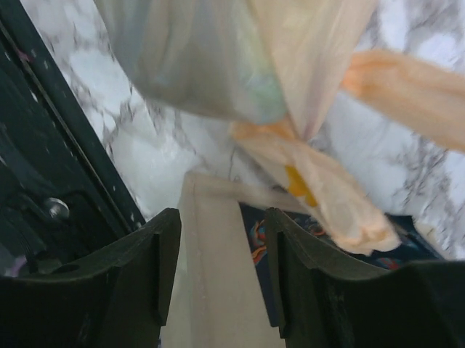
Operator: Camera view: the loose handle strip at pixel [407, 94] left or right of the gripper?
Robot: right
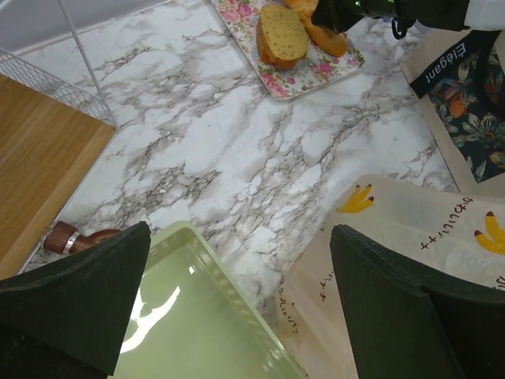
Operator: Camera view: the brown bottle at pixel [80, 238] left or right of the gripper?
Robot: left
